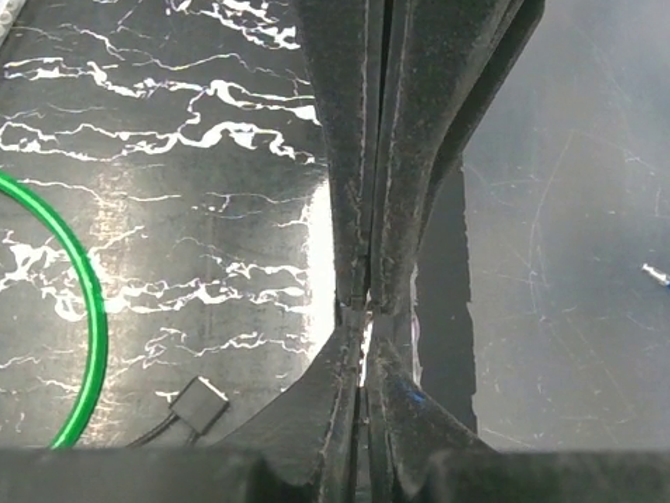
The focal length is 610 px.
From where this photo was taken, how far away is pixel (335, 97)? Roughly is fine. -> I'd say 4 inches.
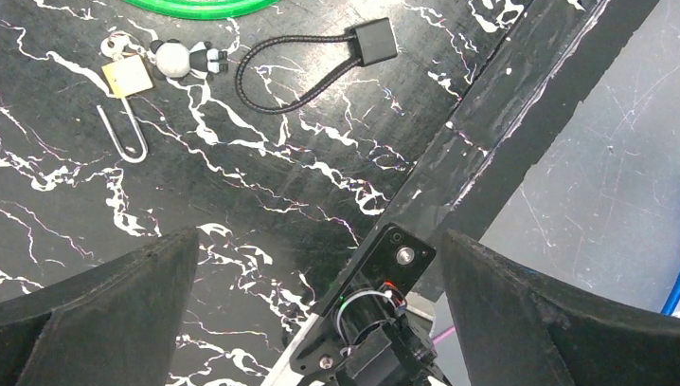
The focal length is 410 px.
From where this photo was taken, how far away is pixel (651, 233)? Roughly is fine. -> I'd say 21 inches.
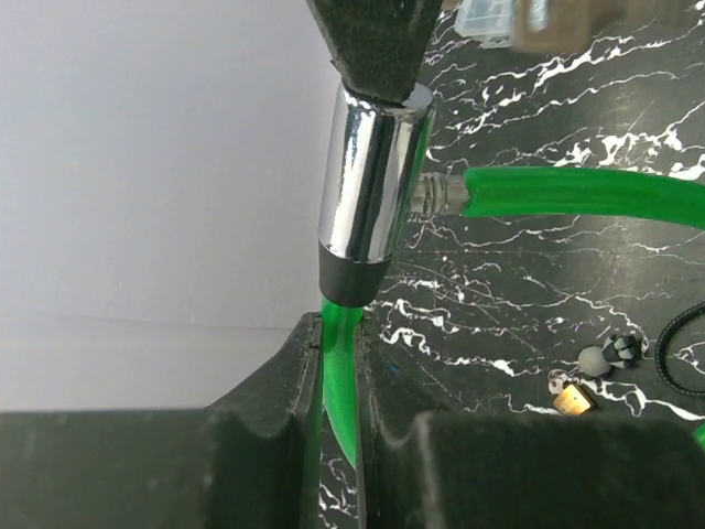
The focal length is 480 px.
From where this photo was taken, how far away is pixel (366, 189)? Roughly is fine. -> I'd say 4 inches.
